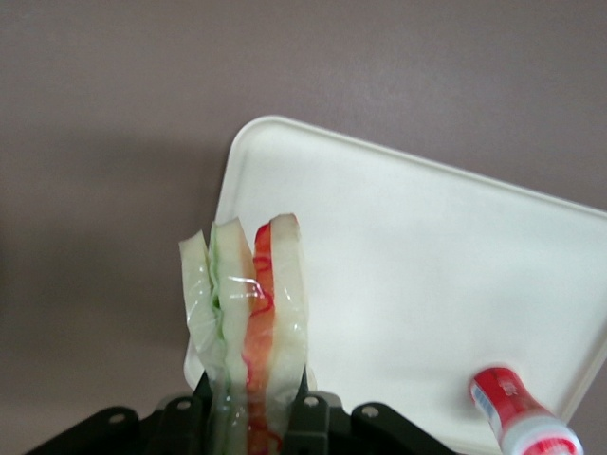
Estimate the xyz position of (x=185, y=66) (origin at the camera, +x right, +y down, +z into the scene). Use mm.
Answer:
(-94, -130, 286)

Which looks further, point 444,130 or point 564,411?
point 564,411

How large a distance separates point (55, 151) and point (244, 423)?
0.29 metres

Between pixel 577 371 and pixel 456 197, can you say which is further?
pixel 577 371

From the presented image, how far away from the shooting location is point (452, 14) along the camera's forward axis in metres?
0.28

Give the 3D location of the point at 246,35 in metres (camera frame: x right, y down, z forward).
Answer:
(-0.046, -0.151, 0.281)

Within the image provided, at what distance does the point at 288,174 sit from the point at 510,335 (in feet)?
0.85

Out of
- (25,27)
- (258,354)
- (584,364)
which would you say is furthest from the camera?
(584,364)

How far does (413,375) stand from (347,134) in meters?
0.24

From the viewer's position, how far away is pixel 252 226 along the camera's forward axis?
316mm

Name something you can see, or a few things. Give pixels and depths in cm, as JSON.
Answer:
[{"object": "sandwich", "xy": [248, 313], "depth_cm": 14.1}, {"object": "cream tray", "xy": [408, 265], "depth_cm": 32.8}]

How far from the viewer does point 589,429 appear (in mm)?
380

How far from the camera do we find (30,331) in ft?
1.12

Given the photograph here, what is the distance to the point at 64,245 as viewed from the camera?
1.055 ft

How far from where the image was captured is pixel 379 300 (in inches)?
13.23

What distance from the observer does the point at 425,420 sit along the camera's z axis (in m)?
0.37

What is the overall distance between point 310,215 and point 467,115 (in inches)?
5.97

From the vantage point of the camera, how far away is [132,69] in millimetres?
286
